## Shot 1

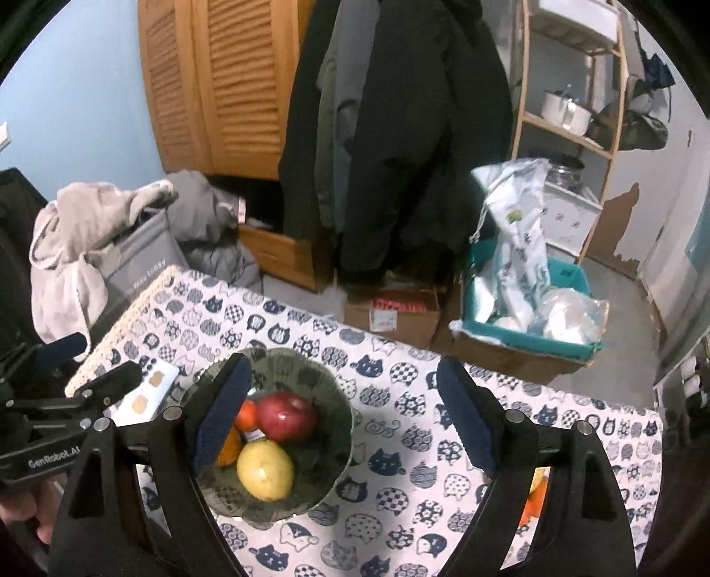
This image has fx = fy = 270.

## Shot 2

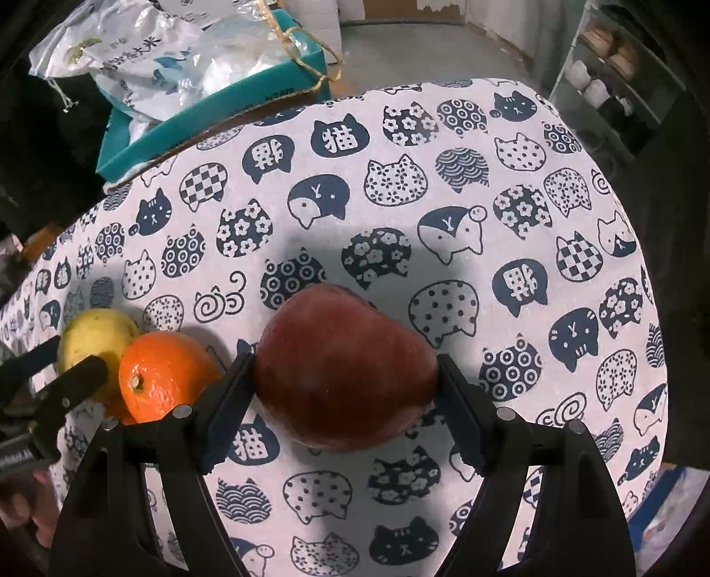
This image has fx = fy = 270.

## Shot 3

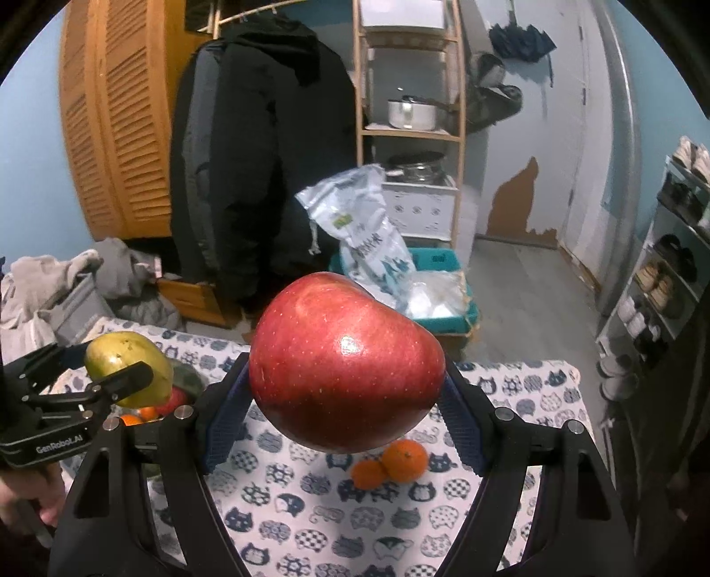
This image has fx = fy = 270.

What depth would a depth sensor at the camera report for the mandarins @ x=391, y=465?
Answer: 29.4 cm
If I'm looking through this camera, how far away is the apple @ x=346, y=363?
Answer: 8.3 cm
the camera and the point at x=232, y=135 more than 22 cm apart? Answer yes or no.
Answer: yes
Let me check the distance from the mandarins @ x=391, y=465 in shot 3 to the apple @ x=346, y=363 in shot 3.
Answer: 30.1 cm
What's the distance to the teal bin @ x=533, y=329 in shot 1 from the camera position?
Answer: 46.8 cm
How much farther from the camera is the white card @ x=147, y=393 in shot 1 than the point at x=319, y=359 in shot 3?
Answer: 25.7 cm
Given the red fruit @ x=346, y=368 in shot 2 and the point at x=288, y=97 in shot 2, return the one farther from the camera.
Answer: the point at x=288, y=97 in shot 2
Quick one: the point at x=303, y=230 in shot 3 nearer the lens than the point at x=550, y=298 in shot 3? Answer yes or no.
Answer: yes
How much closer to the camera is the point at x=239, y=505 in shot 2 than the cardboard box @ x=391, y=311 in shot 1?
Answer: 60.8 cm
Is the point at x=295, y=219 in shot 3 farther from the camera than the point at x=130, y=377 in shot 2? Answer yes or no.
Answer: yes
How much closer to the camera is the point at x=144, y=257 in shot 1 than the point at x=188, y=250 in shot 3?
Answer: 20.8 cm
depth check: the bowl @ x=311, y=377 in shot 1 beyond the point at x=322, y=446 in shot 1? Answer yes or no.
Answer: yes
